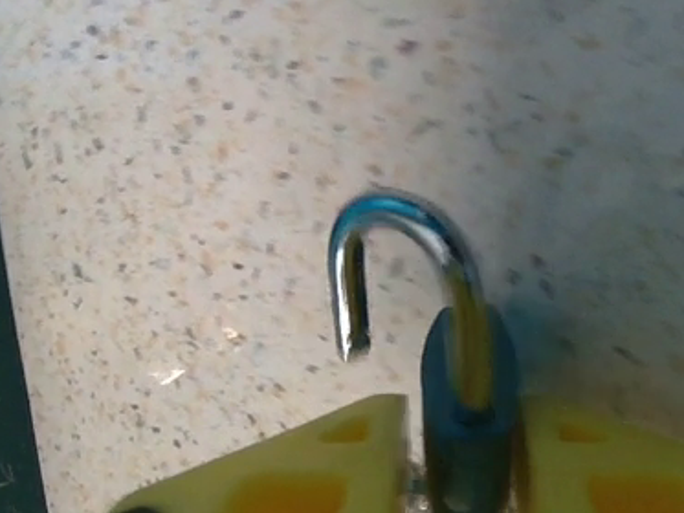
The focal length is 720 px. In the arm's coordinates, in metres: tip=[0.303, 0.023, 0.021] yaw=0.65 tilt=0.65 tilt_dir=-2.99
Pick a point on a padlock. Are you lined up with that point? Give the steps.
Padlock: pixel (464, 350)
Going straight down, the gripper lands at: (462, 431)
Offset right in the picture ≈ 0.005 m
Offset up in the picture ≈ 0.015 m
Picture right, in the arm's axes = (cos(yaw), sin(yaw)) = (cos(0.65), sin(0.65)) = (0.796, 0.605)
Picture up, in the arm's axes = (-sin(yaw), cos(yaw)) = (-0.605, 0.796)
Move = offset right · picture right + offset up · picture up = 0.005 · (0.796, 0.605) + 0.015 · (-0.605, 0.796) = (-0.005, 0.015) m
Target = tip + move = (0.303, 0.023) + (-0.005, 0.015) = (0.298, 0.038) m
Distance to move = √((-0.005)² + 0.015²) = 0.016 m
Lined up (within 0.02 m)? 0.016 < 0.02, so yes
